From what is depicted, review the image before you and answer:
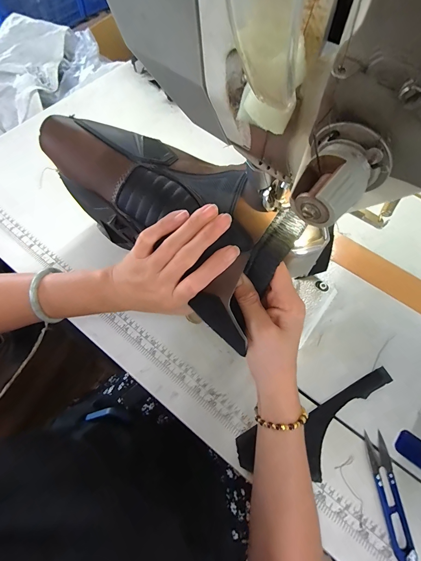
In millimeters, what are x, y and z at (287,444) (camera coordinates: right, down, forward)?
(76, 162, 283)

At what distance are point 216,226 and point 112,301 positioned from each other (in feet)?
0.45

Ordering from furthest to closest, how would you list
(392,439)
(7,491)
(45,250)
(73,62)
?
1. (73,62)
2. (45,250)
3. (392,439)
4. (7,491)

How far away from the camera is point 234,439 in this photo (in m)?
0.34

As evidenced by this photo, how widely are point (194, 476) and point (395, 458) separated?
0.30 metres

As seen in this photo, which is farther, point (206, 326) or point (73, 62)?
point (73, 62)

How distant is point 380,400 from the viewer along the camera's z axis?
0.36m

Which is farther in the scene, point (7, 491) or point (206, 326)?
point (206, 326)

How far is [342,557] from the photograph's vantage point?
299 millimetres

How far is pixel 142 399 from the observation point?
52.1 centimetres

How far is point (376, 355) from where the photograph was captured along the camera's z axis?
37.1cm

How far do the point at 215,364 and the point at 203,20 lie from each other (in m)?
0.34

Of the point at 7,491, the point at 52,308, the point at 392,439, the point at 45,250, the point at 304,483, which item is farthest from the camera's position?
the point at 45,250

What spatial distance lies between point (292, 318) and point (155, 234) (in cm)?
13.1

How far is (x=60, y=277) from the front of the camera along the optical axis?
31.0 cm

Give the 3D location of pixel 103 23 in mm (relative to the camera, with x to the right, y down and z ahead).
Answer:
(-464, -1116, 1243)

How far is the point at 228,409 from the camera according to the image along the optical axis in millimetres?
355

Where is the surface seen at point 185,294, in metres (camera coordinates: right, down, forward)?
(-0.021, 0.012, 0.238)

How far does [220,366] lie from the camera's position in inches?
14.87

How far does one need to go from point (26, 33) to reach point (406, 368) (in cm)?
127.5

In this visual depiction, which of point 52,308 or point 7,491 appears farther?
point 52,308

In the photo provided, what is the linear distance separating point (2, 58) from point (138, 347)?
0.98 meters

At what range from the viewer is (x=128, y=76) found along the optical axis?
0.68 meters
